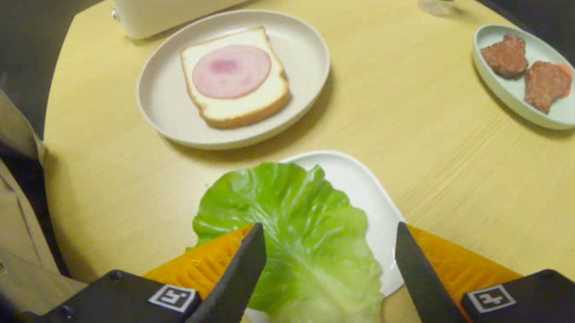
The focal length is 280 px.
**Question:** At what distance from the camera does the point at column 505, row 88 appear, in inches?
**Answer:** 8.7 in

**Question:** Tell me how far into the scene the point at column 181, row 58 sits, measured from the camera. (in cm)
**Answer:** 28.4 cm

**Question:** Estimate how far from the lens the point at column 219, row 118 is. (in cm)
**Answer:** 24.5 cm

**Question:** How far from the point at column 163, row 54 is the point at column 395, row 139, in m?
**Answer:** 0.280 m

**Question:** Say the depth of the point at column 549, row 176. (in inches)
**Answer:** 8.0 in

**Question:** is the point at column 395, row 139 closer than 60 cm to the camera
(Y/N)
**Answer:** Y

